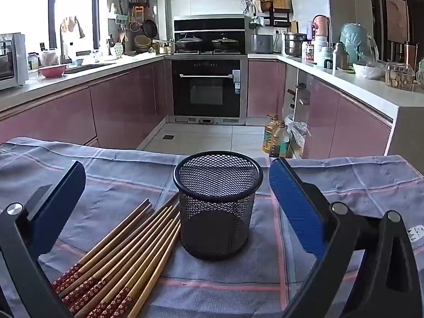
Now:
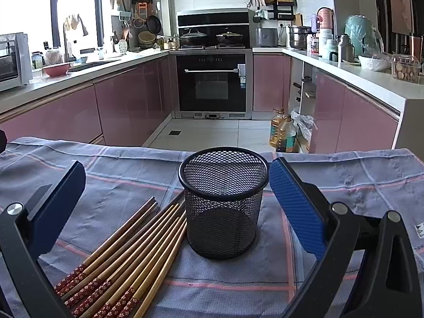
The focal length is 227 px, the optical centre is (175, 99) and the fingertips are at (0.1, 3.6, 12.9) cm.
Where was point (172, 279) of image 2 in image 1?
[166, 279]
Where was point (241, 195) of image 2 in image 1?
[234, 198]
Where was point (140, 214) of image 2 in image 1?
[135, 215]
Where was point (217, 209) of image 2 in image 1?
[211, 211]
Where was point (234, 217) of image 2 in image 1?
[226, 219]
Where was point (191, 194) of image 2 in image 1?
[186, 196]
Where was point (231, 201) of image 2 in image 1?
[224, 203]
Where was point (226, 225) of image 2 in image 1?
[219, 226]
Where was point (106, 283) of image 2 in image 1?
[101, 282]
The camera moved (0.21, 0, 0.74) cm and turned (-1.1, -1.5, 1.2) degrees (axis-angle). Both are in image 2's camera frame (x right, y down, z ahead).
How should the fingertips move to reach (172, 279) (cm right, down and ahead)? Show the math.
Same point in image 1: (166, 279)
Lens distortion: too large to triangulate
Estimated depth ~ 17.3 cm
Right of the camera ~ -0.3 cm
Down from the camera ~ 18.0 cm
From the fingertips = (right, down, depth) - fingertips = (-0.3, 18.0, 17.3) - (0.1, 3.6, 12.9) = (-0.4, 14.4, 4.4) cm
Between the fingers? no
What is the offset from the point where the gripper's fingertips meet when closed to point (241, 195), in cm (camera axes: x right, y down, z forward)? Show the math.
Same point in image 1: (234, 198)
Lens distortion: too large to triangulate
Estimated depth ~ 16.9 cm
Right of the camera ~ 5.5 cm
Down from the camera ~ 7.9 cm
From the fingertips = (right, down, depth) - fingertips = (5.5, 7.9, 16.9) - (0.1, 3.6, 12.9) = (5.4, 4.3, 4.0) cm
Between the fingers? no
